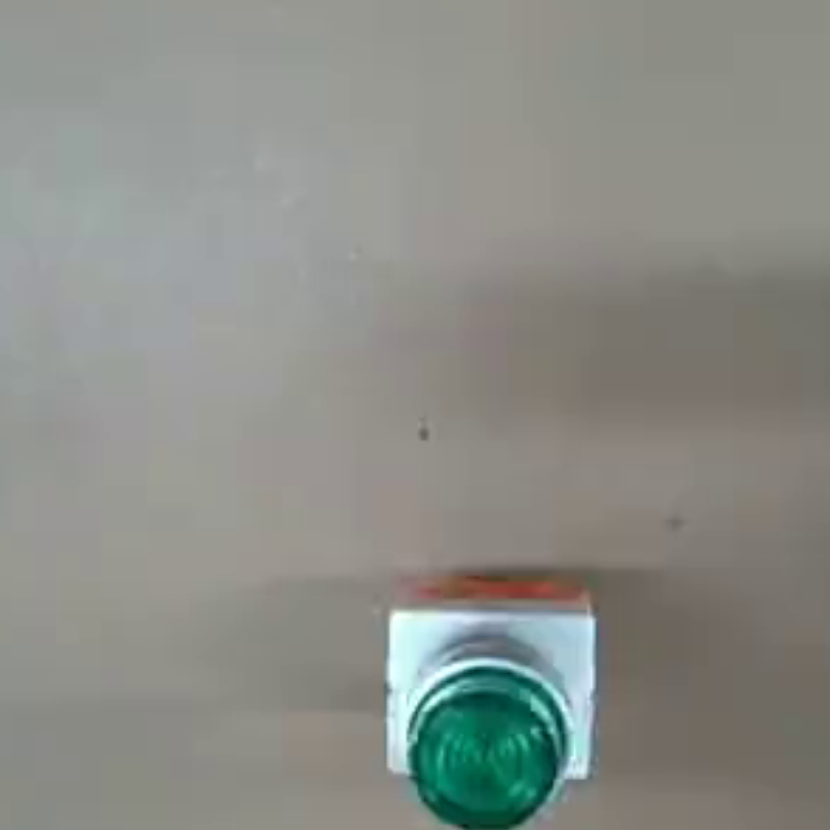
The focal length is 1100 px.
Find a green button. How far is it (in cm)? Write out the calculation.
Location: (489, 752)
Opposite edges: (411, 743), (563, 757)
Size in the image = √((563 − 411)² + (757 − 743)²) = 153 px
Physical size ≈ 2.6 cm
Distance = focal length × physical size / size in the image = 1100 × 2.6 / 153 = 18.7 cm
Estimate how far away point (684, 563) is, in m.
0.24
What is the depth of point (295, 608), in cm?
24.3
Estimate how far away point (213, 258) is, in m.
0.23
